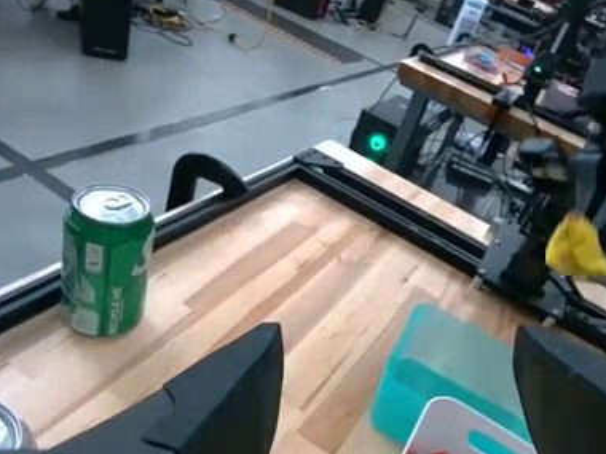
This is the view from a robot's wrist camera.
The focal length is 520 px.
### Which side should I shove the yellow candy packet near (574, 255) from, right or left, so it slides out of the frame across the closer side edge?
left

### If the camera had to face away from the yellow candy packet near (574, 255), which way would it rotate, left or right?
left

